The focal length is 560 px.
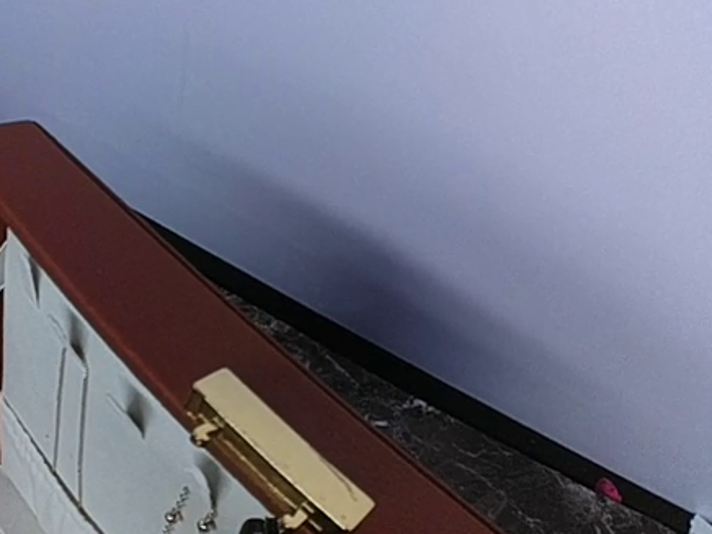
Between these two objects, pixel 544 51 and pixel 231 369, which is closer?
pixel 231 369

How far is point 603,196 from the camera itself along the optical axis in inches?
10.45

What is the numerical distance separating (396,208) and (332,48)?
9.9 cm

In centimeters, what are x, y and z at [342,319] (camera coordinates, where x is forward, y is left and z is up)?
(40.3, 1.0, -3.8)

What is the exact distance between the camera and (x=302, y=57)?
292 mm

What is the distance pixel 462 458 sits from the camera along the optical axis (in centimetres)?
34.0

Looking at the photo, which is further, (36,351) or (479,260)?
(479,260)

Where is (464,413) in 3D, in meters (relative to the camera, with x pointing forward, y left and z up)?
(0.381, -0.078, -0.102)

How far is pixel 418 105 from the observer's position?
0.28 meters

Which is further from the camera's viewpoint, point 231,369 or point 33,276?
point 33,276

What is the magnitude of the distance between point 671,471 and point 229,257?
0.37 m

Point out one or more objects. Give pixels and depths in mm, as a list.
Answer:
- clasp [276,471]: 79 mm
- lid [162,304]: 104 mm

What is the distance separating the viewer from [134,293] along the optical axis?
0.10 m

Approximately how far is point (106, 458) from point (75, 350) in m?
0.03

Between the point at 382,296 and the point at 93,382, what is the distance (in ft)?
0.83

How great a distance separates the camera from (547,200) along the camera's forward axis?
281 millimetres

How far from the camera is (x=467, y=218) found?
0.31 metres

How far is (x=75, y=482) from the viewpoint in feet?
0.53
